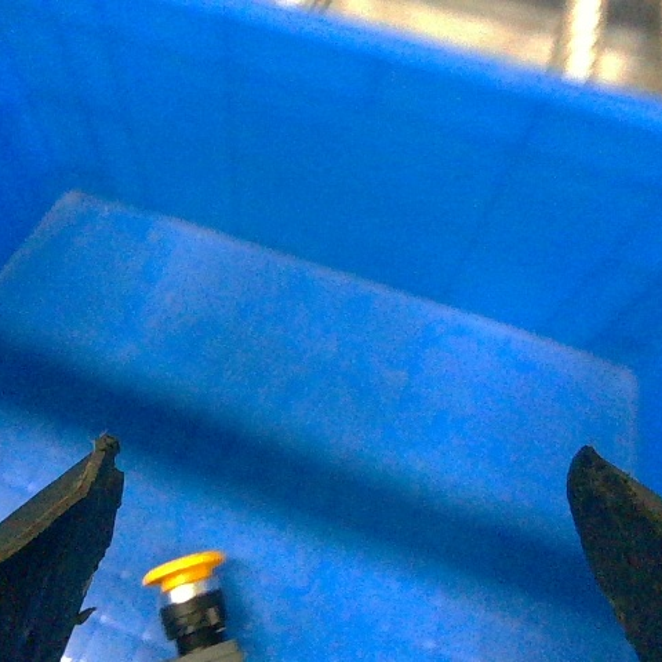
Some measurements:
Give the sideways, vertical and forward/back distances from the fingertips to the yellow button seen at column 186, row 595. 5.8 cm to the left / 14.6 cm down / 7.9 cm forward.
